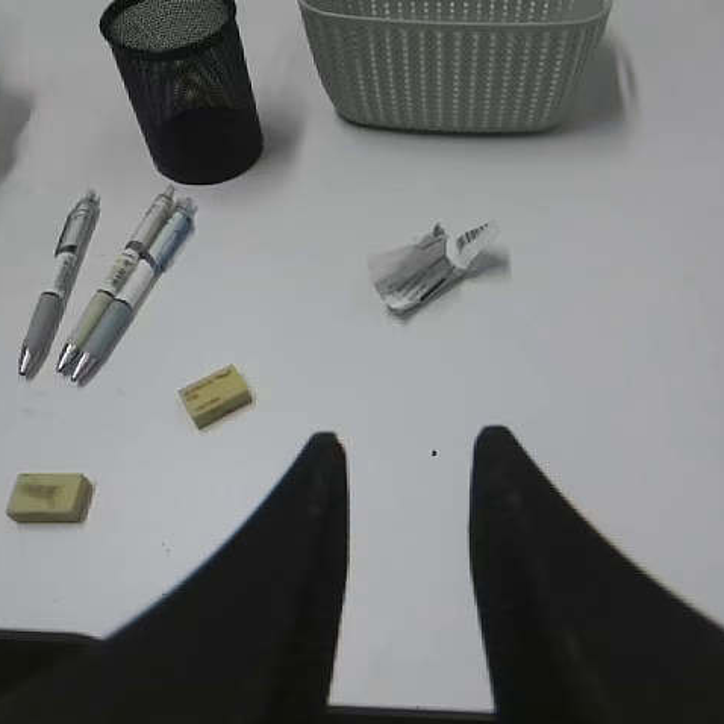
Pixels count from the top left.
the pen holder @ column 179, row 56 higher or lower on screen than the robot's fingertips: higher
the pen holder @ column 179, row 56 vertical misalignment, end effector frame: 1.7 in up
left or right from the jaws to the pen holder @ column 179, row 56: left
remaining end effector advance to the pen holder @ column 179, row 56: 14.0 in
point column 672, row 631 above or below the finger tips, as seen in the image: below
